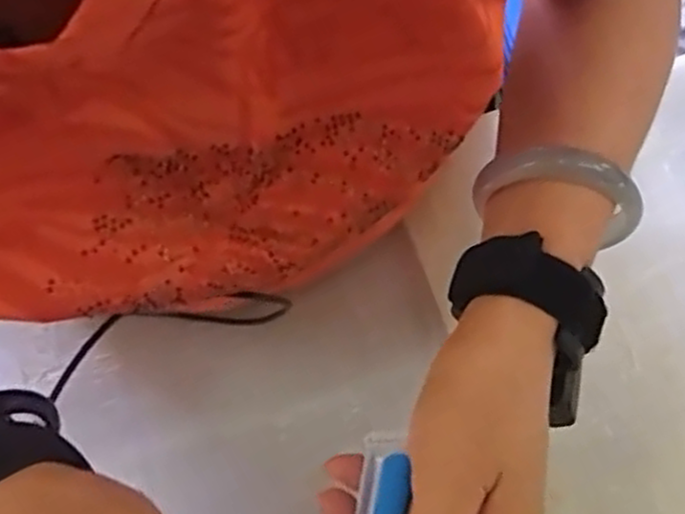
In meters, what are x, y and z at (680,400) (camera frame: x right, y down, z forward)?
(0.189, 0.082, 0.390)

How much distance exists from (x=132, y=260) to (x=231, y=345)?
198 mm

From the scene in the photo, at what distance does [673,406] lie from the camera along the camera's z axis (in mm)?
390

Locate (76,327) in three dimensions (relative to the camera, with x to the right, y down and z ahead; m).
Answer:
(-0.156, 0.044, 0.519)

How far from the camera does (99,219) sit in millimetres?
288

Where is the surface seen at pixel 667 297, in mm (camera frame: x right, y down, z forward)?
(193, 24, 417)

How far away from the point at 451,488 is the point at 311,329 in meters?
0.248

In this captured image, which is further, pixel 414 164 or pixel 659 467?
pixel 659 467

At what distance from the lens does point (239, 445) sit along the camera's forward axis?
0.454 meters

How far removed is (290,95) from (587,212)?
12.0 cm

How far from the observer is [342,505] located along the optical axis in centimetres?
29.7

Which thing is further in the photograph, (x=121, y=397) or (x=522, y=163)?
(x=121, y=397)

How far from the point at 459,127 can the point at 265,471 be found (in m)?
0.251

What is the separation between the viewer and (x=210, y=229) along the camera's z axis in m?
0.302

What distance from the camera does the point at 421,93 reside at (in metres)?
0.261

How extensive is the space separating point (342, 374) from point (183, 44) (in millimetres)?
264

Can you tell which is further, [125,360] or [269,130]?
[125,360]

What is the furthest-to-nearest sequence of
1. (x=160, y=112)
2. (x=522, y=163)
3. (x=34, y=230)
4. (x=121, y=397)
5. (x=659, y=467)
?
(x=121, y=397)
(x=659, y=467)
(x=522, y=163)
(x=34, y=230)
(x=160, y=112)

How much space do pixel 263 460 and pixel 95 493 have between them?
0.570ft

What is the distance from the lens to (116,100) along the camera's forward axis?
0.808ft

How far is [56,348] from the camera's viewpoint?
0.510 metres

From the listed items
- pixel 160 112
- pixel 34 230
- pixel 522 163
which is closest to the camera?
pixel 160 112

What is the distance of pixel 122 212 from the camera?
29.0cm
